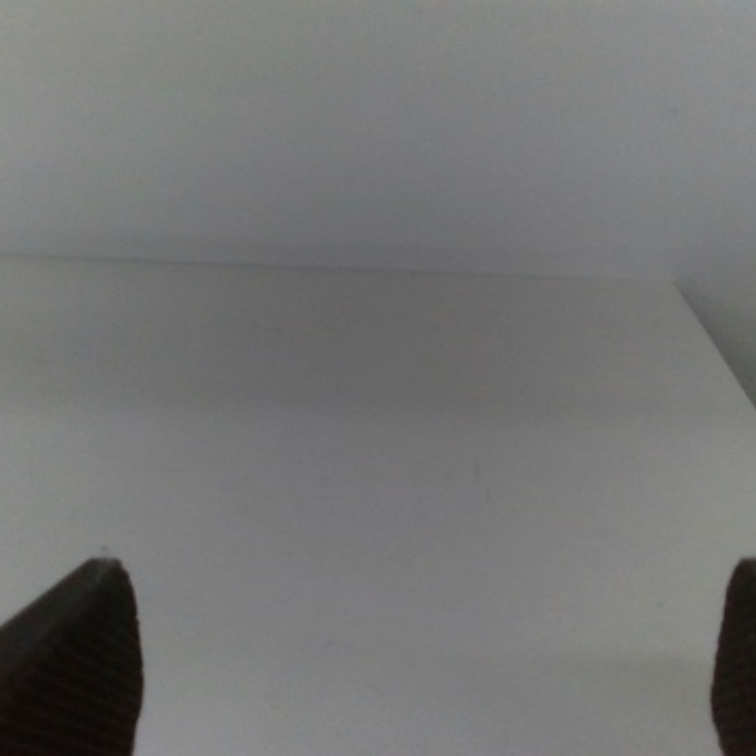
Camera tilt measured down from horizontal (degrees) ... 29
